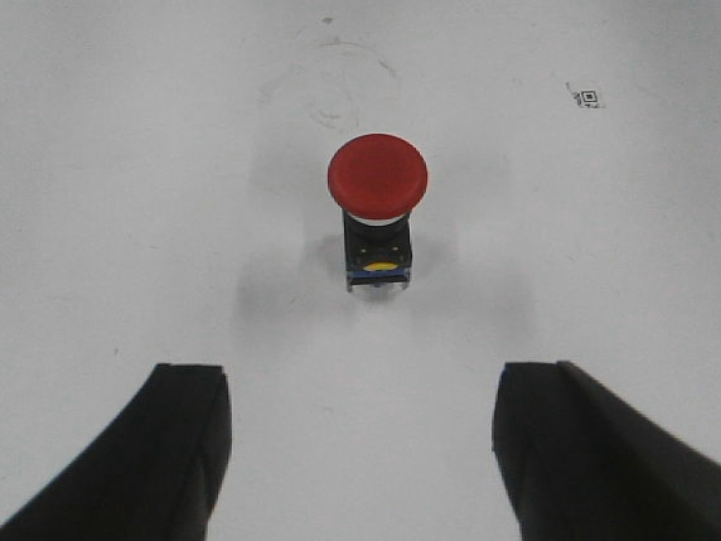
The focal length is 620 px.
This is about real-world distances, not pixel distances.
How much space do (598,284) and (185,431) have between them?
252mm

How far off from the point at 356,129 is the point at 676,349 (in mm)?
193

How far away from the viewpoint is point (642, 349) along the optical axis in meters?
0.289

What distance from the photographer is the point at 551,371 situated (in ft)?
0.352

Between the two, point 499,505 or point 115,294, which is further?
point 115,294

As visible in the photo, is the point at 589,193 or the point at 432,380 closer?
the point at 432,380

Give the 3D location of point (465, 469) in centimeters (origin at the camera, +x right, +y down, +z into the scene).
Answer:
(4.4, 8.3, 26.5)

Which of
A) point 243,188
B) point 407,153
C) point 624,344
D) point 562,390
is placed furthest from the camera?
point 243,188

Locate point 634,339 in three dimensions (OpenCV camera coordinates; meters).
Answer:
(0.127, 0.032, 0.291)

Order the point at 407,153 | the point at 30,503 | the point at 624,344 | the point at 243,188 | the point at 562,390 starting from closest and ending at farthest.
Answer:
the point at 30,503 < the point at 562,390 < the point at 407,153 < the point at 624,344 < the point at 243,188

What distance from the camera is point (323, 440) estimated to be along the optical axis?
0.270m

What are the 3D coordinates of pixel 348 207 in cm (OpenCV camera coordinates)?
(-0.5, -2.4, 23.2)

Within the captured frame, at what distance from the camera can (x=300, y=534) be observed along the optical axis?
25.4 cm

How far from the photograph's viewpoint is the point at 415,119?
1.124 feet

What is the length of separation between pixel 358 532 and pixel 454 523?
0.127 ft

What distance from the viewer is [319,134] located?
33.7cm

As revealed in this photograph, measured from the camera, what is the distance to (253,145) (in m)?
0.333

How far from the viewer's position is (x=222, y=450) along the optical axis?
10.9cm

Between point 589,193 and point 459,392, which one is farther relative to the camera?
point 589,193

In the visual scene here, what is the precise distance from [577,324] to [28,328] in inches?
9.94

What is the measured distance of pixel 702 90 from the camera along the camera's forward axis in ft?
1.164

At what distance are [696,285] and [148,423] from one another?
28.5 cm

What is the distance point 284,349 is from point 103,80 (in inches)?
7.49
